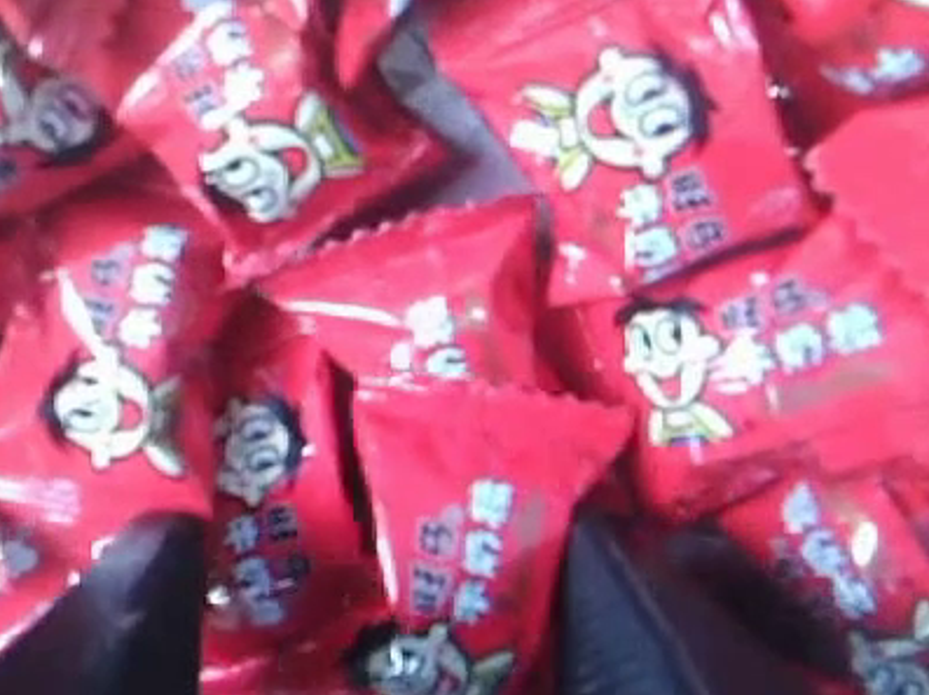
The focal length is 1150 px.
* **offset from gripper axis to the red candy at (x=87, y=438) (m):** left 0.029, then up 0.018
